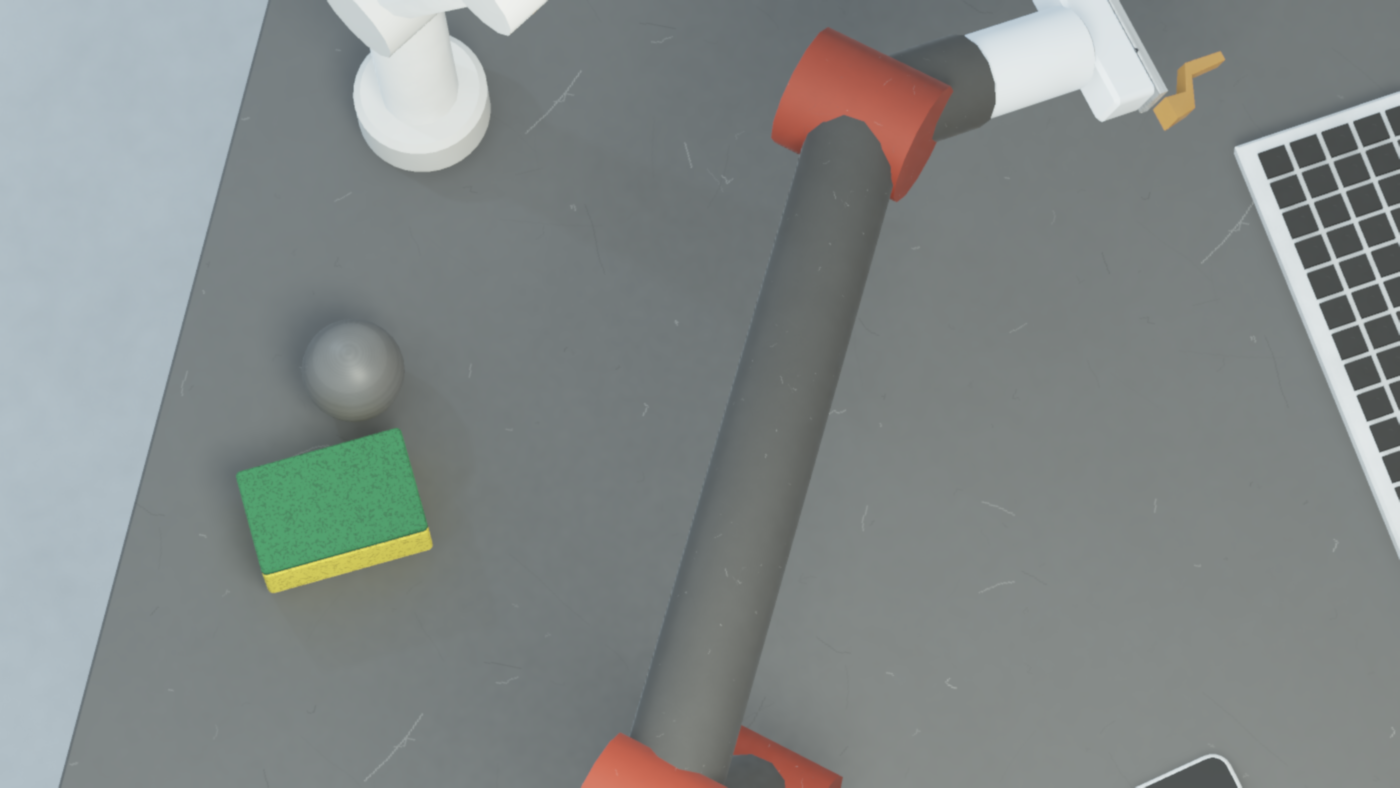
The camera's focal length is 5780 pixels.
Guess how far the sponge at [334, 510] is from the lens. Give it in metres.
3.15 metres
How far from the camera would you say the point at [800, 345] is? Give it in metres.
2.93 metres
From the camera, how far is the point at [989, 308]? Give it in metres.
3.22 metres
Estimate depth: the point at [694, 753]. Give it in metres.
2.80 metres
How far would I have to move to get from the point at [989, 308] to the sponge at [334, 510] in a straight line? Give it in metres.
0.38 metres
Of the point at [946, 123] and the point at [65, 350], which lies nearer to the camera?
the point at [946, 123]
